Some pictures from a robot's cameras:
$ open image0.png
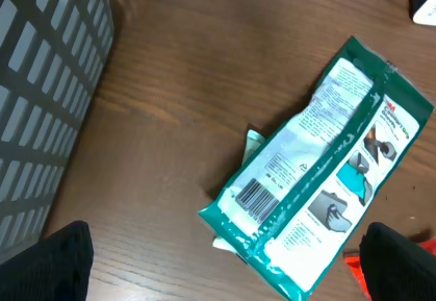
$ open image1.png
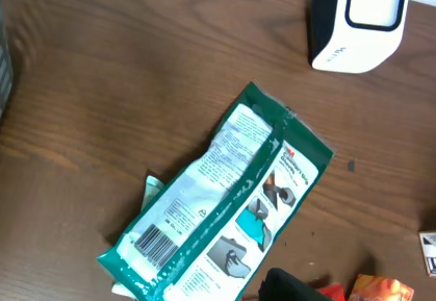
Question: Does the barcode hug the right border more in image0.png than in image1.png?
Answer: yes

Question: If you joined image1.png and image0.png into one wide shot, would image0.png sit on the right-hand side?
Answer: no

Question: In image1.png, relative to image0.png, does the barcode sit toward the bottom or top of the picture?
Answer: bottom

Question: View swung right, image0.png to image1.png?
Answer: yes

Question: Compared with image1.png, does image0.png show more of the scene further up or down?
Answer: down

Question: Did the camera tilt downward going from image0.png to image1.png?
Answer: no

